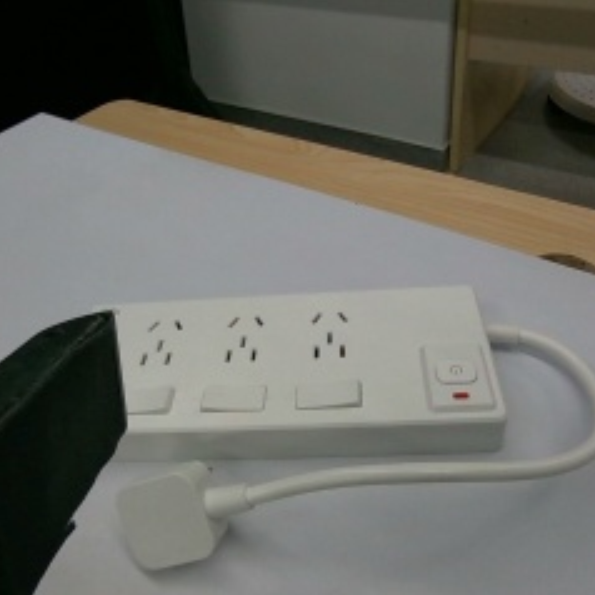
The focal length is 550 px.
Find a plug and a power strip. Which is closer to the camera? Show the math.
Plug: at (176, 531), depth ~ 20.9 cm
Power strip: at (318, 373), depth ~ 25.6 cm
Depths: 20.9 < 25.6
Answer: plug
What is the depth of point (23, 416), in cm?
6.6
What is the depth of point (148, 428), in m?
0.244
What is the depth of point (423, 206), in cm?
42.6
